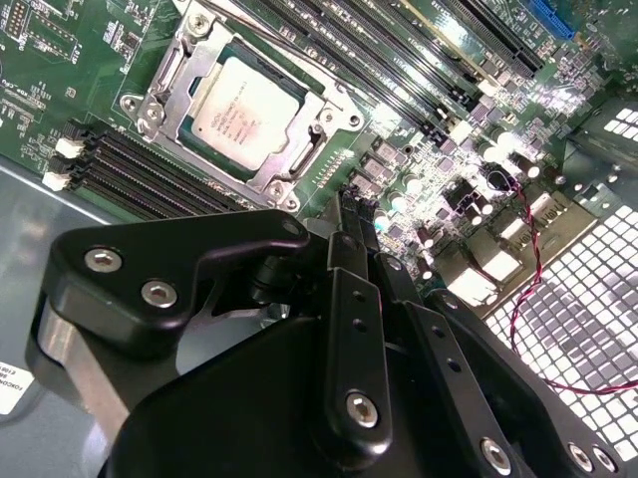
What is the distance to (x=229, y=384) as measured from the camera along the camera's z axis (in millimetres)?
67

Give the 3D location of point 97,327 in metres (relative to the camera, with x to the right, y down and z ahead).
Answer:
(-0.039, 0.016, 0.069)

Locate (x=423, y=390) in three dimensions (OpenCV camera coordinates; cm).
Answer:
(2.2, 3.2, 8.1)

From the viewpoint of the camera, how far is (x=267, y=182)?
204 millimetres

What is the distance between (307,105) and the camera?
0.184 meters

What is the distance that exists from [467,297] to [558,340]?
2.00 inches

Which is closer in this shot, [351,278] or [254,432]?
[254,432]

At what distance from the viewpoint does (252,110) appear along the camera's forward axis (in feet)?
0.605

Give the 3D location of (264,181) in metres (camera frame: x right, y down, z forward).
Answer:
(-0.027, -0.028, 0.204)

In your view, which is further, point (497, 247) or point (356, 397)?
point (497, 247)

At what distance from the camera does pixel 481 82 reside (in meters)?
0.168

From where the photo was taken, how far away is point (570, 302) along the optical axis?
17.7 centimetres

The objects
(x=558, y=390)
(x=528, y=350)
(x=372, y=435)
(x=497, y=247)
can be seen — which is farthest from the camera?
(x=497, y=247)

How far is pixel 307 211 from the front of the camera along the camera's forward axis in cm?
22.1

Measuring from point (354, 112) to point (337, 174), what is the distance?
34 mm

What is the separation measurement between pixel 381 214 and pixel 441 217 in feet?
0.116

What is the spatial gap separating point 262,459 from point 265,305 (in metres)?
0.058

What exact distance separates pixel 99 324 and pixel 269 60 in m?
0.147

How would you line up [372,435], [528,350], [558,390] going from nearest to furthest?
[372,435], [558,390], [528,350]

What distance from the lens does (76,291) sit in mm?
67

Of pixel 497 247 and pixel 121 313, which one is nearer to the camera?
pixel 121 313

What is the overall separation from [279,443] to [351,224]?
0.095 meters

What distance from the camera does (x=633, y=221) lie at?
172 millimetres
